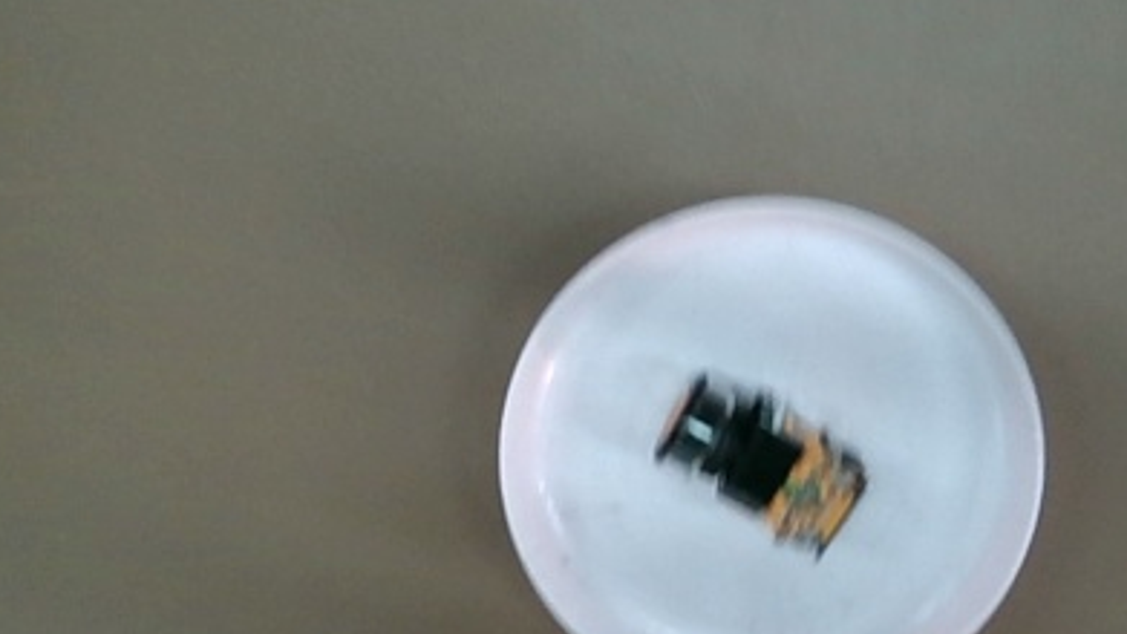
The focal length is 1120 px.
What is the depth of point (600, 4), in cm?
35.9
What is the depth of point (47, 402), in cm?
42.5
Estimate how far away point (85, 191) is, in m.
0.399
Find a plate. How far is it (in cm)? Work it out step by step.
Pixel: (808, 301)
Endpoints: (500, 458), (1041, 458)
Size in pixels = 1041 − 500 = 541 px
True size ≈ 18.3 cm
Distance = focal length × true size / size in pixels = 1120 × 18.3 / 541 = 37.9 cm
